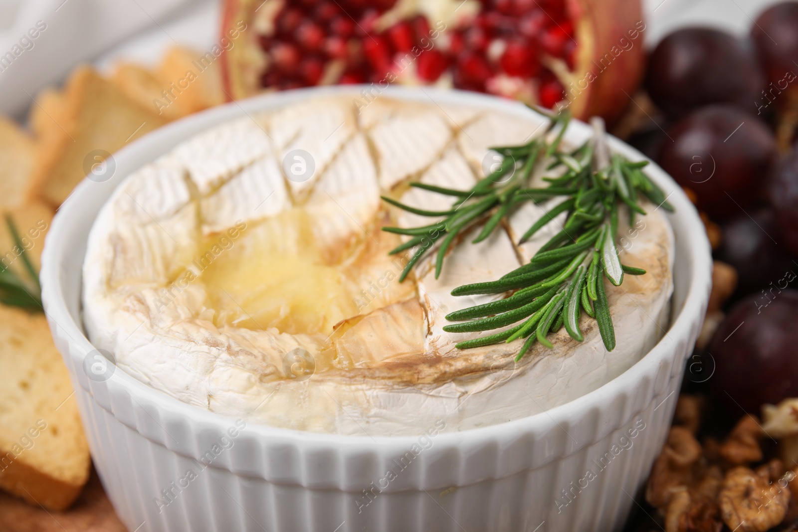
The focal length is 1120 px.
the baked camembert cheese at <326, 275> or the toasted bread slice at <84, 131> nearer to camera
That's the baked camembert cheese.
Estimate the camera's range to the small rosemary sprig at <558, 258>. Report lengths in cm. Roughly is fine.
20 cm.
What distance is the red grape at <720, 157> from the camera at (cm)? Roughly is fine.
25 cm from the camera.
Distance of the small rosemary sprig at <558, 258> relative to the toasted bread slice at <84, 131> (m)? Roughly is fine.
Close to 0.16 m.
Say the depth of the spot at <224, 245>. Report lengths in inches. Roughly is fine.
I'd say 8 in.
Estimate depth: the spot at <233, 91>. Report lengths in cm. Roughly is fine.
Its depth is about 30 cm.
